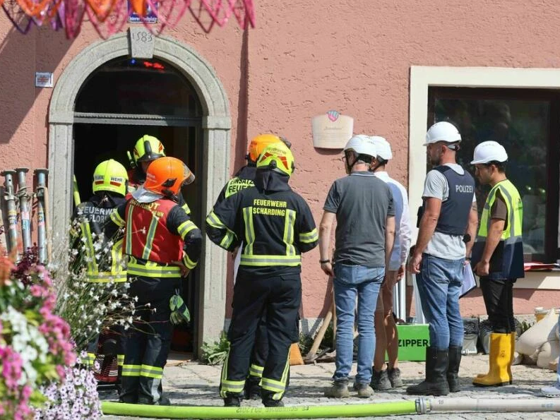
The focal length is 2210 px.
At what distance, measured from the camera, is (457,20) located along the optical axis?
21.2 metres

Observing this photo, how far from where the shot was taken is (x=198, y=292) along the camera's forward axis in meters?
20.5

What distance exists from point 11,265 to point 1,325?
0.75 metres

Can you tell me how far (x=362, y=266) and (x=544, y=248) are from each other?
6.76 m

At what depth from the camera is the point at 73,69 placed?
63.6ft

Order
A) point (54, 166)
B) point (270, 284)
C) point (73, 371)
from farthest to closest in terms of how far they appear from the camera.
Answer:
point (54, 166) > point (270, 284) > point (73, 371)

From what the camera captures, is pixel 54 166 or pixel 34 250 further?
pixel 54 166

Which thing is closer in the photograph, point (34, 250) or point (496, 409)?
point (34, 250)

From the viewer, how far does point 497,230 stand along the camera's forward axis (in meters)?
17.0

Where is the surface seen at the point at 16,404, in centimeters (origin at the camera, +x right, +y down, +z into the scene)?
(-100, 74, 845)

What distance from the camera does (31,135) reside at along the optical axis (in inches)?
756

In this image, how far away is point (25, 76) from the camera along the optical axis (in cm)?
1923

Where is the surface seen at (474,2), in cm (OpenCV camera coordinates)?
(186, -199, 2122)

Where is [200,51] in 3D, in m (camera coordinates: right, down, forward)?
(-0.72, -1.44, 20.08)

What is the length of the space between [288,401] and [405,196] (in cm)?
210

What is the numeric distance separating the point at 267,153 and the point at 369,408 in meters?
1.85

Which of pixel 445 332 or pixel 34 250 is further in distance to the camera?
pixel 445 332

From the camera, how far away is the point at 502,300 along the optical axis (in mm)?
17141

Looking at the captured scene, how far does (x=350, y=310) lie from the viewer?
1597cm

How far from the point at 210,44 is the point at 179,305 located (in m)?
5.56

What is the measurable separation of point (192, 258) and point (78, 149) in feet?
21.2

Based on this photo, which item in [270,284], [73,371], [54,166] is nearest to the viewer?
[73,371]

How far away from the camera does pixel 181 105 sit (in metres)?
20.5
